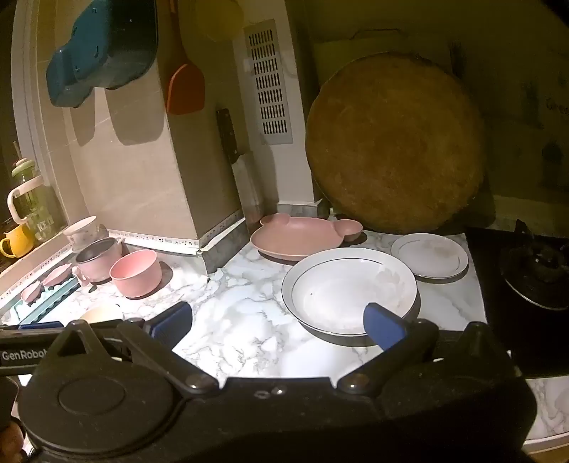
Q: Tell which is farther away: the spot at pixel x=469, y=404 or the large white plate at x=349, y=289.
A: The large white plate at x=349, y=289
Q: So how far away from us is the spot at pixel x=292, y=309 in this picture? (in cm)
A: 35.2 cm
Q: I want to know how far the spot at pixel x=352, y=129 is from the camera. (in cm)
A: 46.7 cm
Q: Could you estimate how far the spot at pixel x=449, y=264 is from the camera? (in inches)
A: 16.1 in
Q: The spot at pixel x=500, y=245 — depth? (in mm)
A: 416 mm
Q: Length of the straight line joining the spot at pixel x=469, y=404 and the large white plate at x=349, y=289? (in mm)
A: 381 mm
